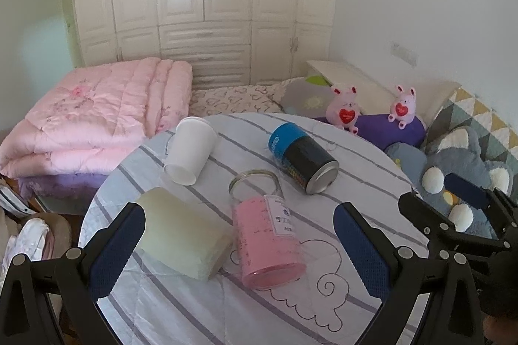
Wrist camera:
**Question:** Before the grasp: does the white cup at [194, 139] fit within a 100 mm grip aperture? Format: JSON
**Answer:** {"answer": true}

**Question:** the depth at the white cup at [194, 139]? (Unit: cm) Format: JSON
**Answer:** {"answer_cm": 34.3}

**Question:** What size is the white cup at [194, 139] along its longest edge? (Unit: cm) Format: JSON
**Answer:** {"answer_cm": 10.8}

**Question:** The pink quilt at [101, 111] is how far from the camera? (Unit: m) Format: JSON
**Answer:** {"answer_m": 0.853}

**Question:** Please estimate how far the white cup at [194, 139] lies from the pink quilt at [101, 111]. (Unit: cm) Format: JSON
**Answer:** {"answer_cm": 73.7}

